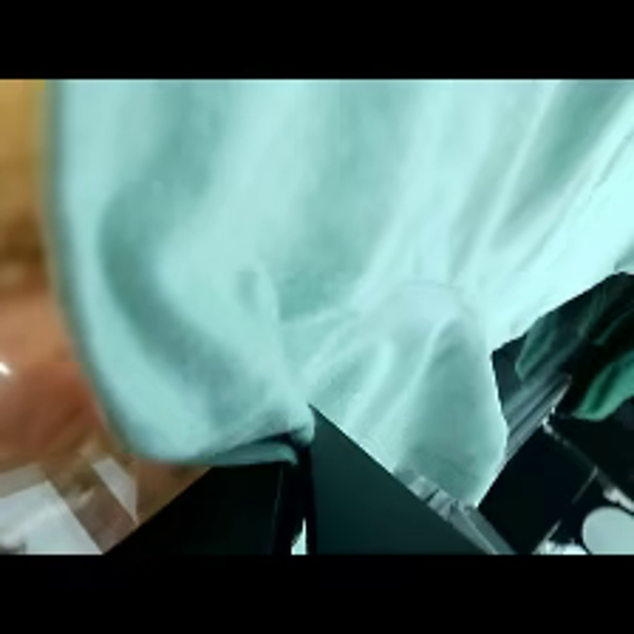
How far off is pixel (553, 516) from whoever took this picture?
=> 67.1 centimeters
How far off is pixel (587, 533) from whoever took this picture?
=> 65.4 centimeters
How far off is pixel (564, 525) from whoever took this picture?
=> 66.7 centimeters
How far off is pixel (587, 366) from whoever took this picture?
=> 82.3 centimeters
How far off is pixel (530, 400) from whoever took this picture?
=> 72.8 centimeters
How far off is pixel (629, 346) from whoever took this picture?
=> 79.0 centimeters
